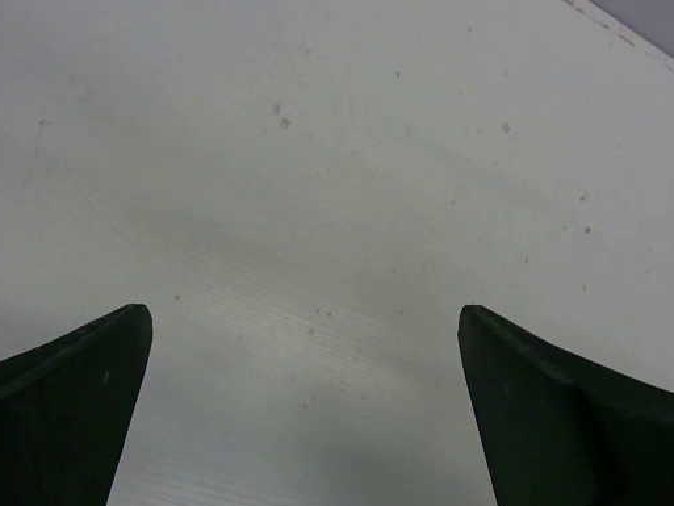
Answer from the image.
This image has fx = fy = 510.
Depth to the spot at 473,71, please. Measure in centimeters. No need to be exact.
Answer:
41
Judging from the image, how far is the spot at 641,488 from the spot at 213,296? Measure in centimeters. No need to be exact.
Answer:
27
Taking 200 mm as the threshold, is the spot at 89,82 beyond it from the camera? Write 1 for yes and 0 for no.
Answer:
1
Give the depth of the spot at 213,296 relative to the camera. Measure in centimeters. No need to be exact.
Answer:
31
